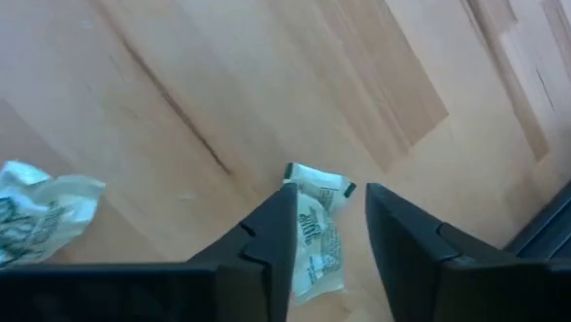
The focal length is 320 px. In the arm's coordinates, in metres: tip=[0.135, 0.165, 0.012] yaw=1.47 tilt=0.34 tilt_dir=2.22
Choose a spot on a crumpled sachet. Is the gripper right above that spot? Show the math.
Crumpled sachet: pixel (39, 217)
Spot straight below the gripper: (320, 183)
Offset right in the image ≈ -0.093 m
Offset up in the image ≈ -0.002 m
Image right, in the arm's axes = (cos(yaw), sin(yaw)) = (cos(1.47), sin(1.47)) = (0.101, 0.995)
Image up, in the arm's axes = (-sin(yaw), cos(yaw)) = (-0.995, 0.101)
Move = offset right * image right + offset up * image up = -0.093 * (0.101, 0.995) + (-0.002) * (-0.995, 0.101) = (-0.007, -0.093) m
New position = tip + move = (0.135, 0.165) + (-0.007, -0.093) = (0.128, 0.072) m
Distance to move = sqrt((-0.007)^2 + (-0.093)^2) = 0.093 m
Lined up (within 0.02 m)? 0.093 >= 0.02, so no
